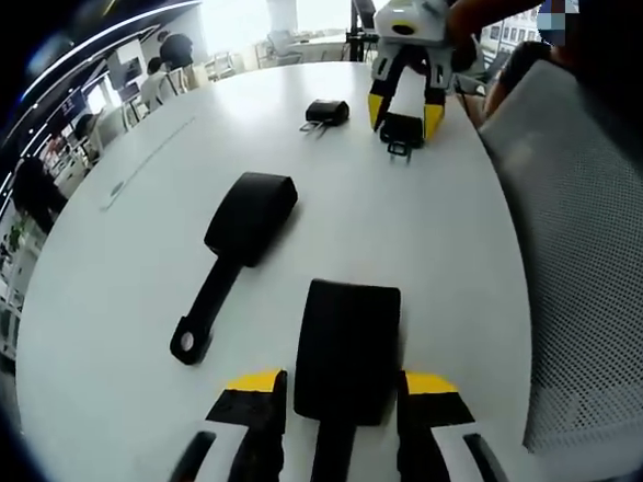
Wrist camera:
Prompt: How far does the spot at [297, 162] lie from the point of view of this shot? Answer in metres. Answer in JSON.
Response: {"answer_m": 0.239}

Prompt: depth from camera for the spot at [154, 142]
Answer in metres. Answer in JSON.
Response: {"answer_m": 0.384}

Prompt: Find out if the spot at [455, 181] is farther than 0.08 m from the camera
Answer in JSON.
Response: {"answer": true}

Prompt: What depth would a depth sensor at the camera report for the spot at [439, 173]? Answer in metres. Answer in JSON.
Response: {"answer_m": 0.211}

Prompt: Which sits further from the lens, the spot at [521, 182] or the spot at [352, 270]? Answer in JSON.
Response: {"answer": "spot at [521, 182]"}

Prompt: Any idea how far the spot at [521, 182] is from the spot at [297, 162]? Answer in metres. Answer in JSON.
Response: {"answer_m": 0.262}

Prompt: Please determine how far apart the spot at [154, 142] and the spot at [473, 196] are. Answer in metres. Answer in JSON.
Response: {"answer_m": 0.580}

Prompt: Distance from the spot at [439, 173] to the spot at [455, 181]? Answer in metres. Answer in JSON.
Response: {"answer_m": 0.018}

